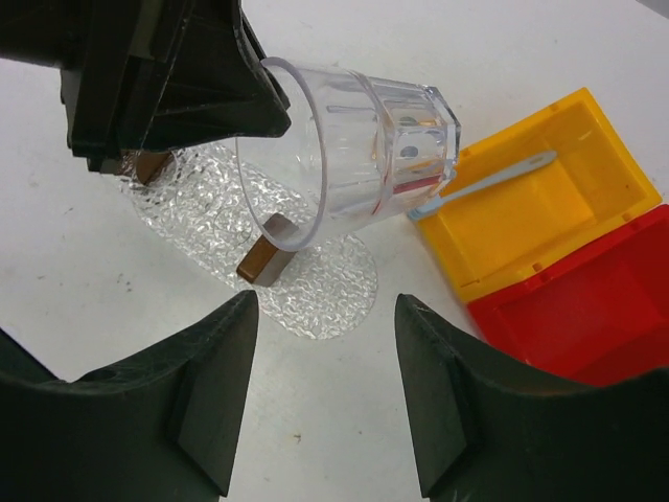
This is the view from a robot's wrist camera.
> does the spot at <195, 94> exceed 30 centimetres in distance from the camera
(yes/no)
no
> How far away does the spot at <489, 412> sit from the point where this was shot? Roughly is fine. Tell me briefly.
The spot at <489, 412> appears at a camera distance of 6 centimetres.
> the depth at the spot at <598, 454>? Roughly is fine. Tell me briefly.
Looking through the camera, the spot at <598, 454> is about 4 centimetres away.
> What depth does the camera see the spot at <587, 76> at? Roughly is fine. Tell me briefly.
Along the camera's viewing axis, the spot at <587, 76> is 44 centimetres out.
